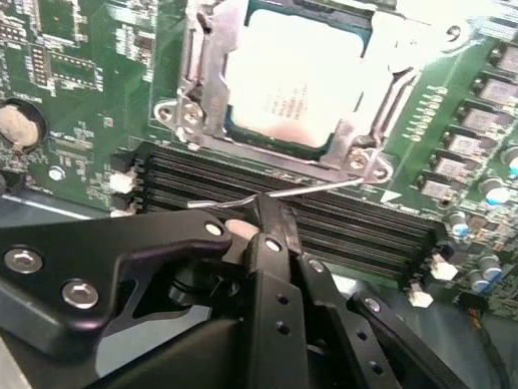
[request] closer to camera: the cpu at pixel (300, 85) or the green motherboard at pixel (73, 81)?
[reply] the cpu
